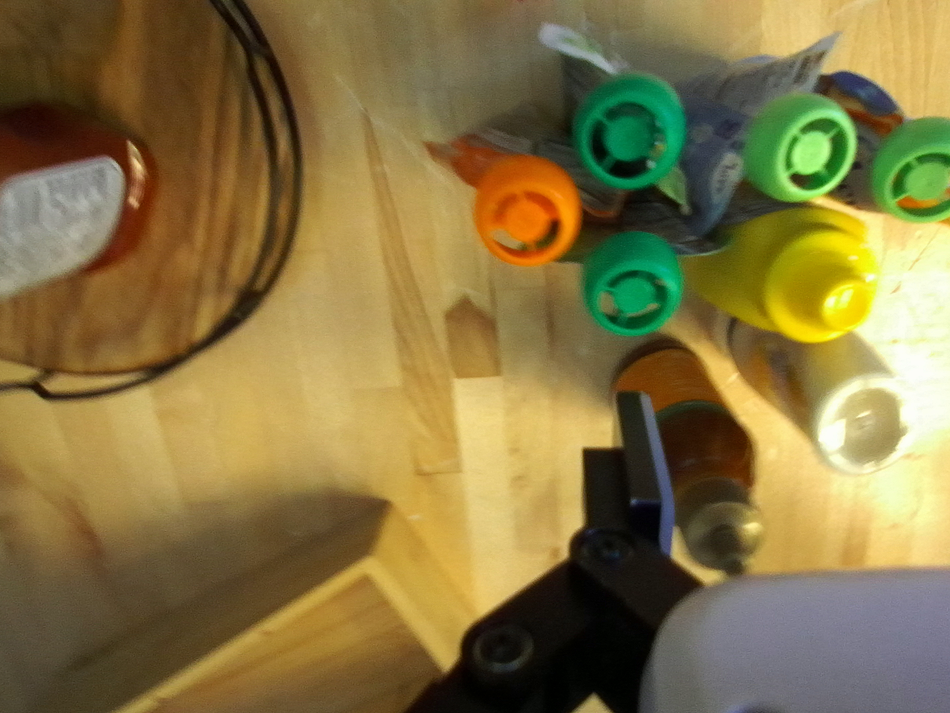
Which vertical direction in the image is the brown bottle at [708, 449] from the yellow bottle at [792, 276]? Answer up or down.
=> down
Based on the image, is the yellow bottle at [792, 276] more than 93 millimeters across?
=> no
